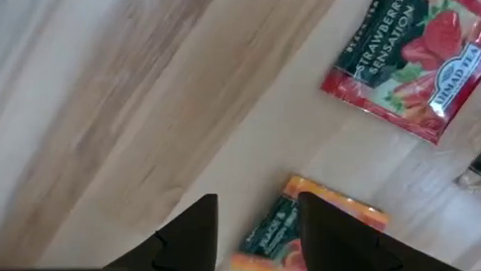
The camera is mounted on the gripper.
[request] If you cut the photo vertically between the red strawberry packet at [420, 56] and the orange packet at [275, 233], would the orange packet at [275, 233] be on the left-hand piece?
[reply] yes
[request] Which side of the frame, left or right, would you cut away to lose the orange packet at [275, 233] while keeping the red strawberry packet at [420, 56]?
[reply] left
